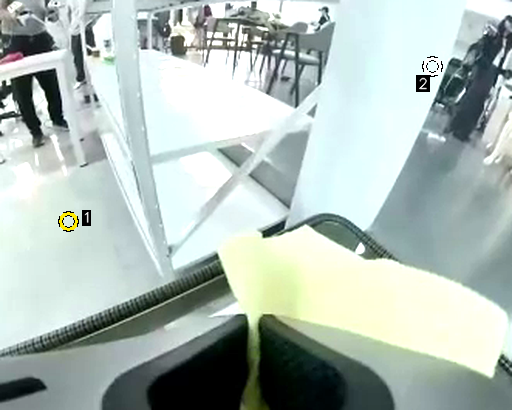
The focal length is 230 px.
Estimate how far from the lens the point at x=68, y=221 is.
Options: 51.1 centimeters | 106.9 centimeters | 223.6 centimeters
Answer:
106.9 centimeters
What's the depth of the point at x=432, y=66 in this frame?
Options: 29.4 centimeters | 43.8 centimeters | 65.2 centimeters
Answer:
43.8 centimeters
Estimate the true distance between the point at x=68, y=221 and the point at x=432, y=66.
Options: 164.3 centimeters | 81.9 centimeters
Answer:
164.3 centimeters
